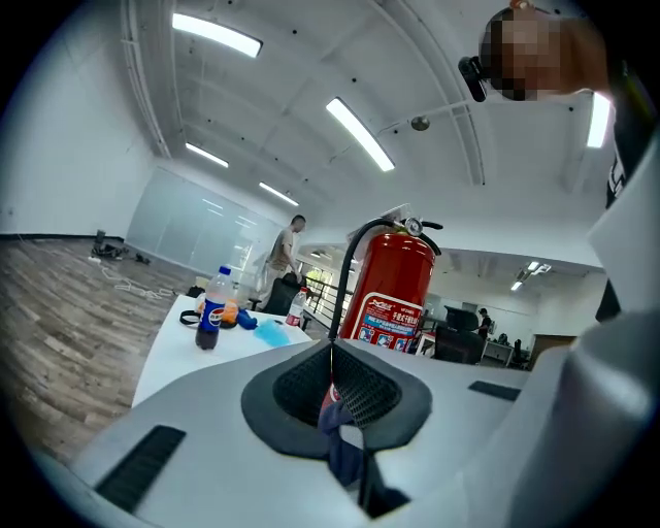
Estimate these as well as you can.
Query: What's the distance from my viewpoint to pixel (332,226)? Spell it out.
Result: Four hundred seventy-seven centimetres.
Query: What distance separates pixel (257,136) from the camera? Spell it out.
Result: Three hundred one centimetres.
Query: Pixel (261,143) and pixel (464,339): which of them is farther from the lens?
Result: Pixel (261,143).
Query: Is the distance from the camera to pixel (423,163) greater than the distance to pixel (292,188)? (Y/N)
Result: N.
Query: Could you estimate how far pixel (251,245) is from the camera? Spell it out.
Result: Four hundred seventy-four centimetres.
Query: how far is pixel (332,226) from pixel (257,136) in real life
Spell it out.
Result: Three hundred twenty-four centimetres.
